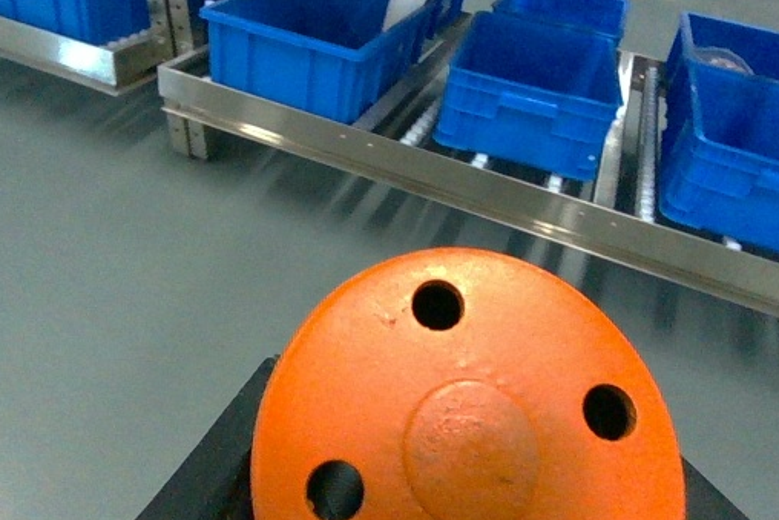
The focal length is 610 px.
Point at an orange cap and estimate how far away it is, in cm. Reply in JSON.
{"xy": [466, 422], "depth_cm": 6.6}
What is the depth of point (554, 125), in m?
1.139
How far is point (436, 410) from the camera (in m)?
0.066
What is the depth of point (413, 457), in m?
0.065
